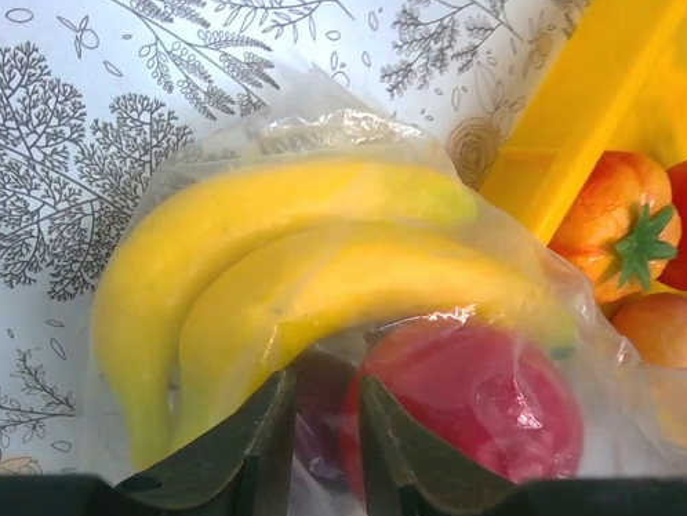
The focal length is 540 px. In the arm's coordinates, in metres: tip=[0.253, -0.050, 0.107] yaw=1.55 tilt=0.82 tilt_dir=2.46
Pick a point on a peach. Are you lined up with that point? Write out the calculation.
Peach: at (676, 330)
Going straight down, the gripper lands at: (312, 378)
Offset right in the image ≈ 0.263 m
Offset up in the image ≈ -0.032 m (measured in the arm's xy plane; from this camera angle, the point appears above the landing spot)
Image right, in the arm's axes = (cos(yaw), sin(yaw)) = (cos(1.55), sin(1.55)) = (0.021, 1.000)
Image up, in the arm's axes = (-sin(yaw), cos(yaw)) = (-1.000, 0.021)
Move = offset right × image right + offset up × image up = 0.263 × (0.021, 1.000) + (-0.032) × (-1.000, 0.021) = (0.038, 0.262) m
Target = tip + move = (0.253, -0.050) + (0.038, 0.262) = (0.291, 0.212) m
Length of the move = √(0.038² + 0.262²) = 0.265 m
Lined up (within 0.02 m)? 0.265 ≥ 0.02, so no
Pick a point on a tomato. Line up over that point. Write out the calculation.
Tomato: at (476, 384)
Going straight down, the gripper lands at: (312, 378)
Offset right in the image ≈ 0.037 m
Offset up in the image ≈ 0.000 m
Image right, in the arm's axes = (cos(yaw), sin(yaw)) = (cos(1.55), sin(1.55)) = (0.021, 1.000)
Image up, in the arm's axes = (-sin(yaw), cos(yaw)) = (-1.000, 0.021)
Move = offset right × image right + offset up × image up = 0.037 × (0.021, 1.000) + 0.000 × (-1.000, 0.021) = (0.001, 0.037) m
Target = tip + move = (0.253, -0.050) + (0.001, 0.037) = (0.254, -0.013) m
Length of the move = √(0.001² + 0.037²) = 0.037 m
Lined up to begin with (within 0.02 m)? 0.037 ≥ 0.02, so no
